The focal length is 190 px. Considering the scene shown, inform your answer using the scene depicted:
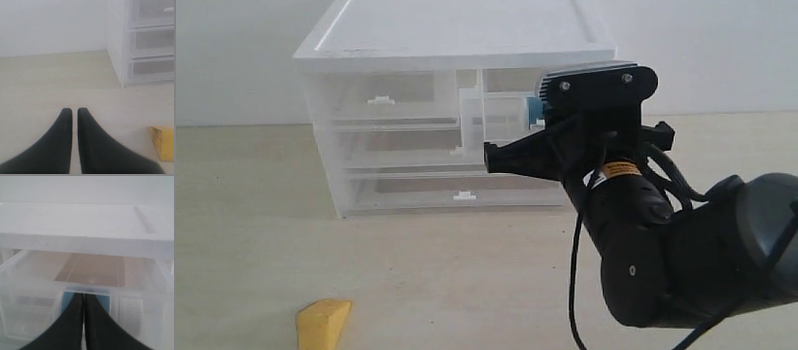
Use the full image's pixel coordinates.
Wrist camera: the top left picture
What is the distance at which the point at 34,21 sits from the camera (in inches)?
22.99

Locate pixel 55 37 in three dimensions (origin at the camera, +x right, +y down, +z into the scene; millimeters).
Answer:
(-106, -166, 618)

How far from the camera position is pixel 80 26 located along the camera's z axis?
0.60 metres

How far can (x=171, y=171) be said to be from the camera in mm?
286

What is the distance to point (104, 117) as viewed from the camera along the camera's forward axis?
0.38 meters

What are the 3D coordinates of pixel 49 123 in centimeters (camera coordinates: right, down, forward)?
(-7.5, 7.3, 37.3)

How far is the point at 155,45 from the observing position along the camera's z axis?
422 millimetres

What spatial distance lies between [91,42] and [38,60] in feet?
0.64

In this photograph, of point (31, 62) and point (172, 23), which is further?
point (31, 62)

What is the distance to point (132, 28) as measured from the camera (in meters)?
0.40

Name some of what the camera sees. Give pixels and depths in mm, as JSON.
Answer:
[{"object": "sponge", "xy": [168, 143], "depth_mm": 296}]

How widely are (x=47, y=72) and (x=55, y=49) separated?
13.1cm

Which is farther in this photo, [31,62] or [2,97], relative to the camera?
[31,62]

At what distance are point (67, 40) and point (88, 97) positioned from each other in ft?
0.89

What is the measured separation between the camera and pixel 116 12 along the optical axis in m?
0.46

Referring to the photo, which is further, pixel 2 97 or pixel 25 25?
pixel 25 25

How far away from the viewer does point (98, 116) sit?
38.6 centimetres

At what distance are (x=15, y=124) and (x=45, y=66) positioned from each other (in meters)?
0.25
